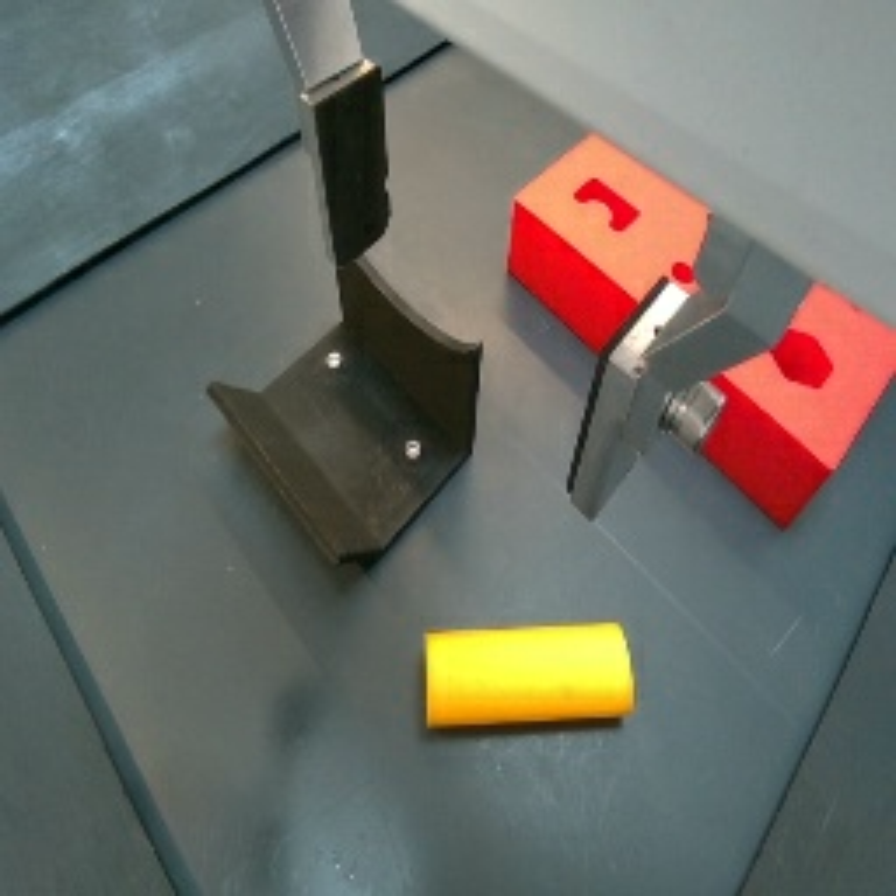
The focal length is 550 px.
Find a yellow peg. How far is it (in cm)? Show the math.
Location: (530, 677)
Endpoints: (426, 682), (633, 670)
Apparent size = sqrt((633 - 426)^2 + (682 - 670)^2) = 207 px
True size: about 9.9 cm
Depth = focal length * true size / apparent size = 550 * 9.9 / 207 = 26.3 cm
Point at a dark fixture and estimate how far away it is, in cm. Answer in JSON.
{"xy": [351, 428], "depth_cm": 34.2}
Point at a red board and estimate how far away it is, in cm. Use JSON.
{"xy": [614, 239], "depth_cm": 35.8}
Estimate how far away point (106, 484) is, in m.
0.330
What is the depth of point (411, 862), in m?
0.247
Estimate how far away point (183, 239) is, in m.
0.426
